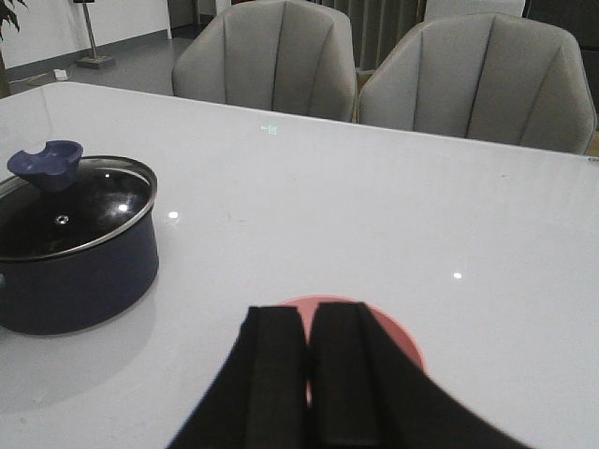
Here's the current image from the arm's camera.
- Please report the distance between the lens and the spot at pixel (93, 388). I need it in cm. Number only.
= 36.6
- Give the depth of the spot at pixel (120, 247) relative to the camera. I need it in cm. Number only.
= 39.3
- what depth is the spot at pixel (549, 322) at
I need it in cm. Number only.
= 44.0
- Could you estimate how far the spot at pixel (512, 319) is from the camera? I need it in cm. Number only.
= 44.1
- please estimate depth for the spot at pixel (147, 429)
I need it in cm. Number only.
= 33.8
